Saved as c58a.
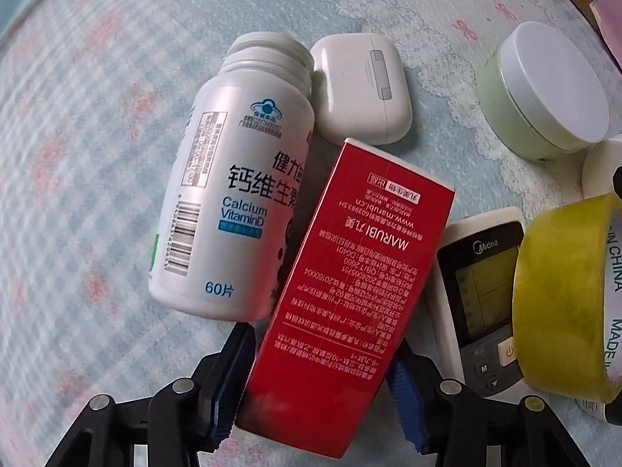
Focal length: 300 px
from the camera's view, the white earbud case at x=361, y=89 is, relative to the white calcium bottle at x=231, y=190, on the right.
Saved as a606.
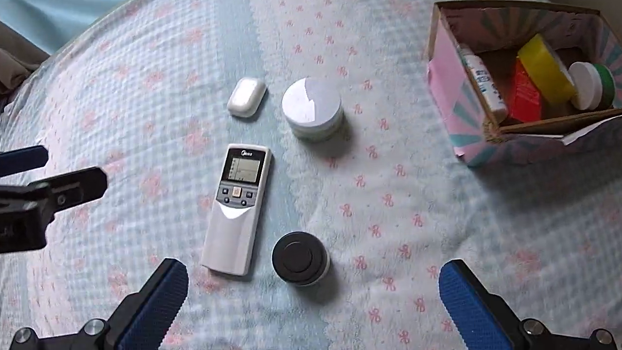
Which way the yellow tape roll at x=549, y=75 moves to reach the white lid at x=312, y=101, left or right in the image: left.
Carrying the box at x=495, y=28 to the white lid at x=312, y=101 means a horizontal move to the left in the frame.
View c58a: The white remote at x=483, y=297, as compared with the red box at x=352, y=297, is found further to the right in the image.
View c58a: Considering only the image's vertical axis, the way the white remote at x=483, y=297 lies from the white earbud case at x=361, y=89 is down.
